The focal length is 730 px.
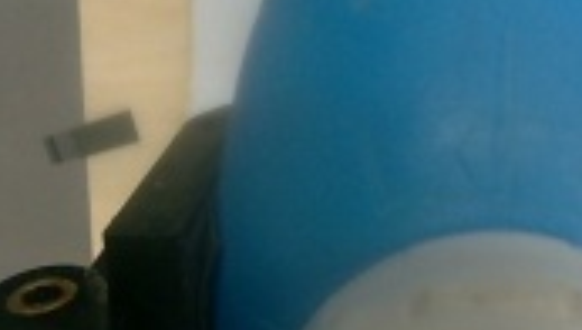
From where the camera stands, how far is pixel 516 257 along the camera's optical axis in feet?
0.20

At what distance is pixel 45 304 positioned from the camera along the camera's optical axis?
0.07m

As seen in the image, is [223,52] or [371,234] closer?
[371,234]

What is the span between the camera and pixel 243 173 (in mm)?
79

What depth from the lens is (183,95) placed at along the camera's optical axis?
46.3cm

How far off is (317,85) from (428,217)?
0.68 inches

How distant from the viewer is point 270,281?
0.246 ft

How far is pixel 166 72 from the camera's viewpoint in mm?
464

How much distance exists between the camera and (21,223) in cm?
129.1

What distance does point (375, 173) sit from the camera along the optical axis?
0.07m

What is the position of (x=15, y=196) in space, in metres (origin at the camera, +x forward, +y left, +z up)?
(1.282, 0.450, -0.049)

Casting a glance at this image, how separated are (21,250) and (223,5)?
3.249ft

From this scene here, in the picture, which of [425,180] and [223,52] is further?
[223,52]

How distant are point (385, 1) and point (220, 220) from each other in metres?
0.03

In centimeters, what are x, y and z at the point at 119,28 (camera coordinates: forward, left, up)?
(46.8, 10.6, 8.6)

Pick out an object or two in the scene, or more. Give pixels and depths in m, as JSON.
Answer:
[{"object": "blue bottle", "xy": [496, 106], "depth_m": 0.067}]

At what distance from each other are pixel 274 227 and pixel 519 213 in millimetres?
24
